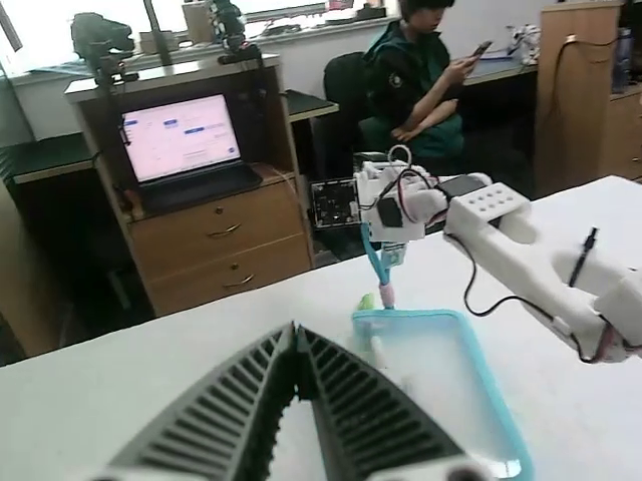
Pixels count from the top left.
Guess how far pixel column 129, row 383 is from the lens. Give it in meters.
0.460 meters from the camera.
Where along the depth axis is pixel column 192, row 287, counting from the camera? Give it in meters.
Looks like 1.340 meters.
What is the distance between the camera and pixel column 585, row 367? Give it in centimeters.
That's 38.7 centimeters.
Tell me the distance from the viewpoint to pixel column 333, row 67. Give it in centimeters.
191.1 centimeters, roughly.
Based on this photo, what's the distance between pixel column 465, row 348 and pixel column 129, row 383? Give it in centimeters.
Just about 33.4 centimeters.
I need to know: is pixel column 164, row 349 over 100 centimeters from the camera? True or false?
false
